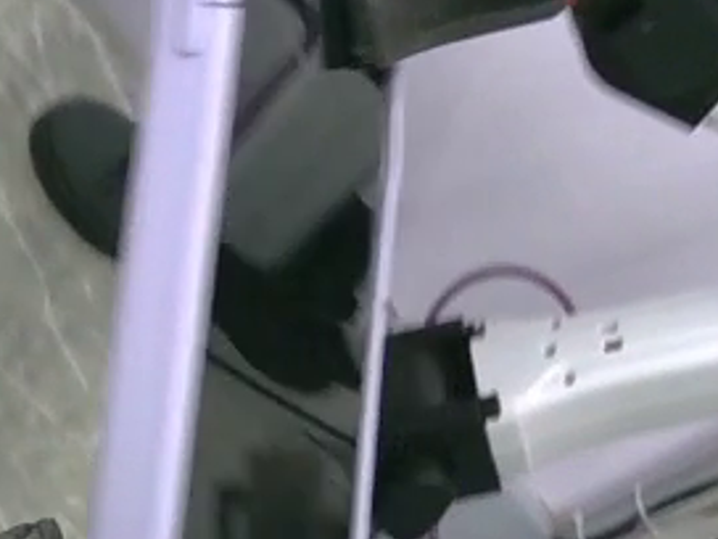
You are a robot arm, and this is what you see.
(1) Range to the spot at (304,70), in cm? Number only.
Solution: 18.7
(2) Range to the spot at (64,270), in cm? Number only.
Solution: 59.8
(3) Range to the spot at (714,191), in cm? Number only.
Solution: 77.8
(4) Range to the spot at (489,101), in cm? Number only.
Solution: 79.2
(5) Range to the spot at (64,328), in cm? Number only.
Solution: 57.3
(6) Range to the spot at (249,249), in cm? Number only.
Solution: 16.0
